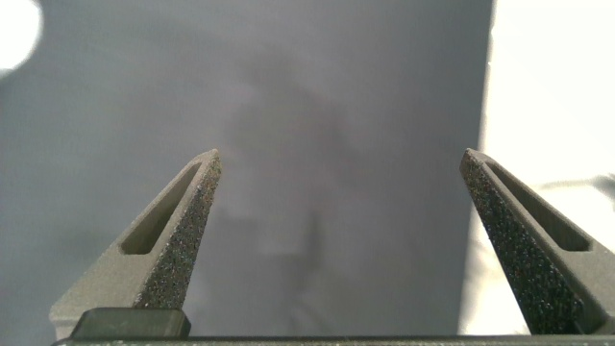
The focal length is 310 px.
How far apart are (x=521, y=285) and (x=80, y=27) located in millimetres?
414

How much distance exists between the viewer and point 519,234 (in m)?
0.088

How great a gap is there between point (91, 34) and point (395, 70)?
0.341 metres

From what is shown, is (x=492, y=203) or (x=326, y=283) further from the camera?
(x=326, y=283)

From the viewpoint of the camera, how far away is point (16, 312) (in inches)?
10.96

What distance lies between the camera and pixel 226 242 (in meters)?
0.326

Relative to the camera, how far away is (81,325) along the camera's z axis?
62 millimetres

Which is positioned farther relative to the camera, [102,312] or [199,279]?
[199,279]

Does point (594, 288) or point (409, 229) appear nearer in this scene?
point (594, 288)

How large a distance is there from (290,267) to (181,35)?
280 mm

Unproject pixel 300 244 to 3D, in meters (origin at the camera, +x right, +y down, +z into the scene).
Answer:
(-0.013, 0.078, 0.343)

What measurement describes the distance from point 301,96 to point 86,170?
0.233 m

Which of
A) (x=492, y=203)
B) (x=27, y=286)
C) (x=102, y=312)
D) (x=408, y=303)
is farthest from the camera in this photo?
(x=408, y=303)

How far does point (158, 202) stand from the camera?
94 mm

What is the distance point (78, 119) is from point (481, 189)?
356 mm

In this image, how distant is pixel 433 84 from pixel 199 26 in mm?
294

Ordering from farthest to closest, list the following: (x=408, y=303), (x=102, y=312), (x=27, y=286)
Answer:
(x=408, y=303)
(x=27, y=286)
(x=102, y=312)

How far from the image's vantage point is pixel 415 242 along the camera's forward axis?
37.5 cm

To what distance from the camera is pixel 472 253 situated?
391 millimetres

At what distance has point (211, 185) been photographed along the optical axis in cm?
11.9

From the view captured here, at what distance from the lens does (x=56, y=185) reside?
0.296 metres

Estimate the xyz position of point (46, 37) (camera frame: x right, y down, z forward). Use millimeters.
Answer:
(-263, -135, 308)

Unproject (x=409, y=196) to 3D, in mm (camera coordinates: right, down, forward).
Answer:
(119, 28, 380)
